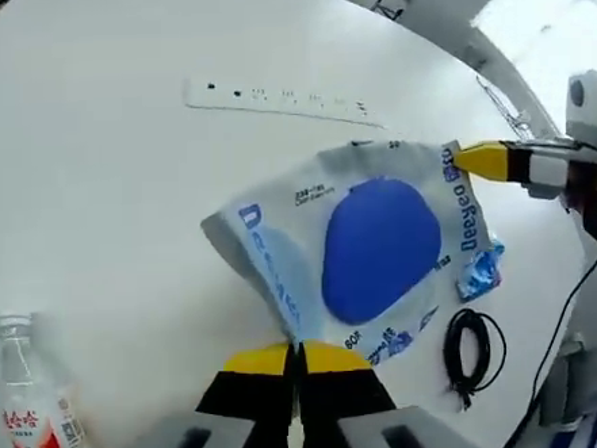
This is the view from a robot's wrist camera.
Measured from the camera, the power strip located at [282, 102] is 338 millimeters away.
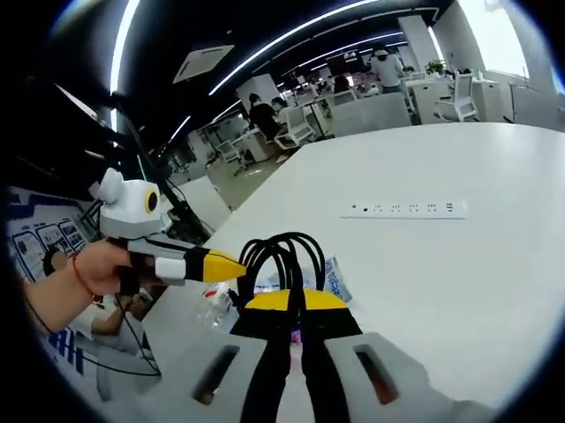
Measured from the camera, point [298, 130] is 2710 millimeters away.
